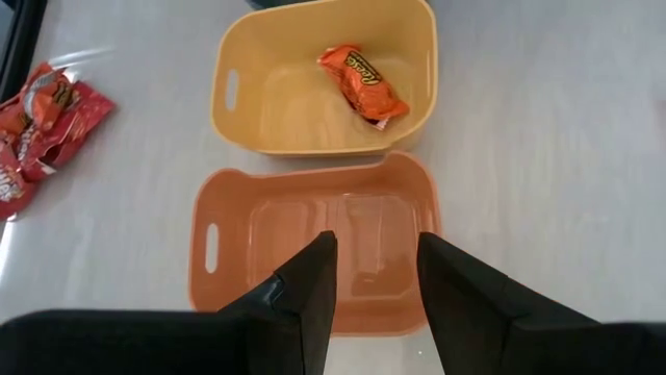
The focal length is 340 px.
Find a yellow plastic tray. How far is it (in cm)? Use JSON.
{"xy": [283, 113], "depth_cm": 28.6}
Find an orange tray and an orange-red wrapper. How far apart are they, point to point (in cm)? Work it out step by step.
Orange tray: at (370, 202), depth ≈ 25.1 cm
Orange-red wrapper: at (368, 92), depth ≈ 25.1 cm
Difference across the image ≈ 8.2 cm
Depth difference = 25.1 - 25.1 = 0.0 cm
Total distance = √(difference across the image² + depth difference²) = √(8.2² + 0.0²) = 8.2 cm
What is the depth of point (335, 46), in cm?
26.7
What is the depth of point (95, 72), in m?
0.361
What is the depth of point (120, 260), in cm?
30.0
